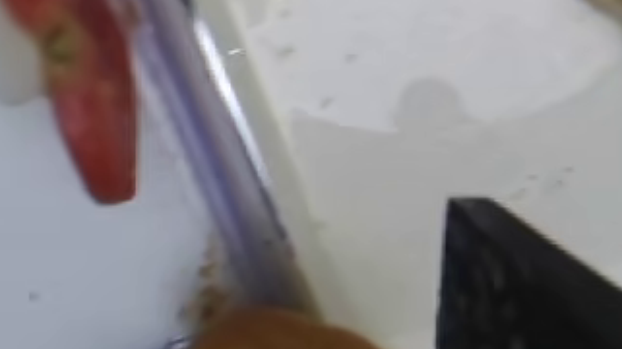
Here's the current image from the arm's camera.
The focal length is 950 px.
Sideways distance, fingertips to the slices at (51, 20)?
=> left: 3 centimetres
